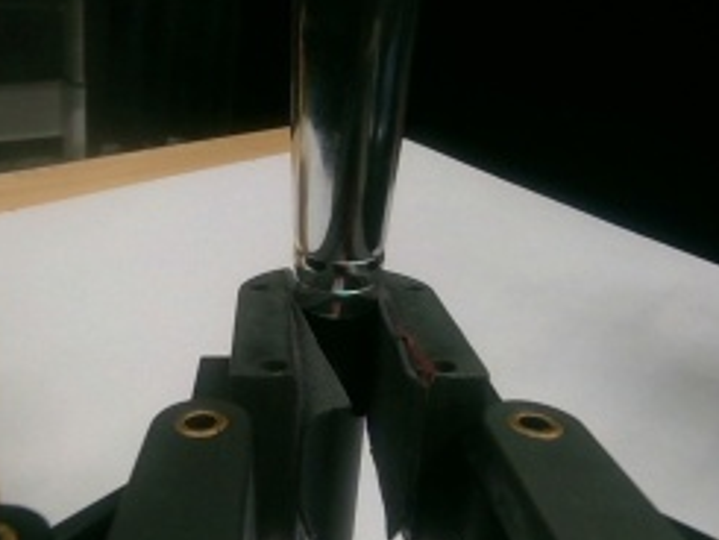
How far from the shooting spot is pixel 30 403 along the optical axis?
0.226m

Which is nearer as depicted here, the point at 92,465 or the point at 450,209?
the point at 92,465

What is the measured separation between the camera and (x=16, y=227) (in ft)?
1.103

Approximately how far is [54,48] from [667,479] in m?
1.708

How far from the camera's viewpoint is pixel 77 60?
5.081 feet

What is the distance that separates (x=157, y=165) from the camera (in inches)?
20.00

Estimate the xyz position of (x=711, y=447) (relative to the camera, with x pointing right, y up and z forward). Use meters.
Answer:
(0.156, -0.080, 0.308)

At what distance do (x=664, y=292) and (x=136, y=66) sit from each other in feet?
5.928

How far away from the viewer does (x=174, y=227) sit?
378mm

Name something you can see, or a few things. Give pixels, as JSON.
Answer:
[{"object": "pen", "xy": [353, 118]}]

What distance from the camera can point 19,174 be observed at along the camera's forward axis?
1.461 feet

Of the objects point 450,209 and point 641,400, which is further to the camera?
point 450,209

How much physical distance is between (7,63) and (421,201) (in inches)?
56.09

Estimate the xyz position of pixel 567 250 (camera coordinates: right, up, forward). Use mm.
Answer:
(148, 13, 486)

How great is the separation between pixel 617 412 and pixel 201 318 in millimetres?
201

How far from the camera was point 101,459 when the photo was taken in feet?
0.696

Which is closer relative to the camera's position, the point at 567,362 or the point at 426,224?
the point at 567,362

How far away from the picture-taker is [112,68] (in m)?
1.777
